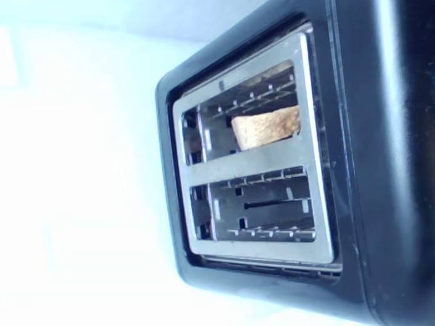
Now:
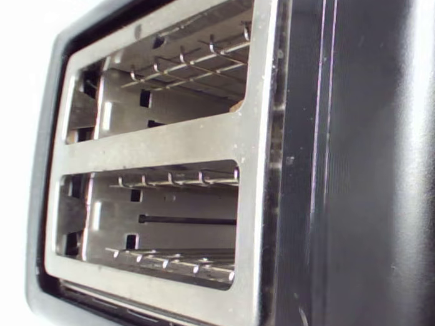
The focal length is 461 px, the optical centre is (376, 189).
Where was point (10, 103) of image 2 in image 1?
[135, 139]
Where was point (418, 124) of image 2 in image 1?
[395, 136]
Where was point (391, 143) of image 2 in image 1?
[383, 148]
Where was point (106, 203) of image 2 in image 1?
[221, 200]
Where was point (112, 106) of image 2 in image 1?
[210, 132]
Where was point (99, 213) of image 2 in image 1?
[218, 207]
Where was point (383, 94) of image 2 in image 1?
[375, 122]
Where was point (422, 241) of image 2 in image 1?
[407, 199]
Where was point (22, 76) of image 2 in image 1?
[138, 118]
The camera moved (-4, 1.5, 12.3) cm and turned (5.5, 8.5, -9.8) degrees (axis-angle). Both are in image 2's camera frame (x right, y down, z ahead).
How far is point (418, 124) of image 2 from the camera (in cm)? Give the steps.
In image 1: (395, 136)
Lens distortion: small
With the camera's turn undone = (395, 136) rotated by (-5.5, -8.5, 9.8) degrees = (332, 178)
Shift in x = 332 - 418 = -86 px
Pixels from centre = 332 - 376 = -44 px
Depth = (focal length × move right - pixels from centre × move ahead) / shift = (461 × (-4) - (-44) × 12.3) / (-86) = (-1844 - (-541.2)) / (-86) = -1302.8 / (-86) = 15.1 cm
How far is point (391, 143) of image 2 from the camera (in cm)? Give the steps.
In image 1: (383, 148)
Lens distortion: small
With the camera's turn undone = (383, 148) rotated by (-5.5, -8.5, 9.8) degrees = (318, 188)
Shift in x = 318 - 391 = -73 px
Pixels from centre = 318 - 376 = -58 px
Depth = (focal length × move right - pixels from centre × move ahead) / shift = (461 × (-4) - (-58) × 12.3) / (-73) = (-1844 - (-713.4)) / (-73) = -1130.6 / (-73) = 15.5 cm
